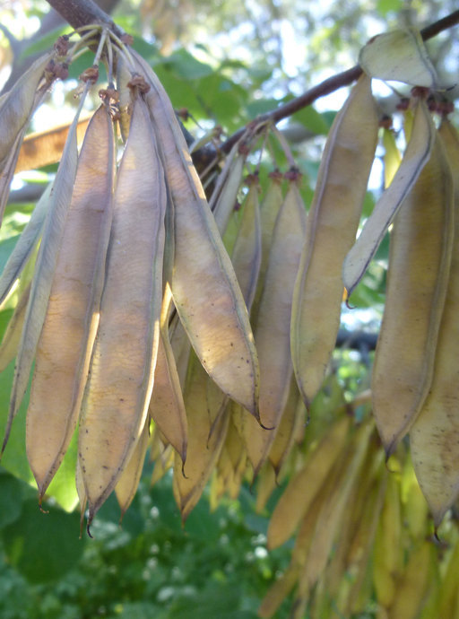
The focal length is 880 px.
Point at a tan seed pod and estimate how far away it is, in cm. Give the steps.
Position in the image: (202, 265)
Endpoints: (137, 55), (255, 415)
Size in the image = √((255 - 137)² + (415 - 55)²) = 379 px
Physical size ≈ 8.6 cm
Distance from the camera = focal length · physical size / size in the image = 880 · 8.6 / 379 = 20.0 cm
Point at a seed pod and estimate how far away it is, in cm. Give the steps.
Position in the image: (125, 319)
Endpoints: (89, 524), (142, 100)
Size in the image = √((142 - 89)² + (524 - 100)²) = 427 px
Physical size ≈ 9.1 cm
Distance from the camera = focal length · physical size / size in the image = 880 · 9.1 / 427 = 18.8 cm
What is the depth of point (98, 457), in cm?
18.7
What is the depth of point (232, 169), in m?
0.254
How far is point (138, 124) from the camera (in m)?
0.209
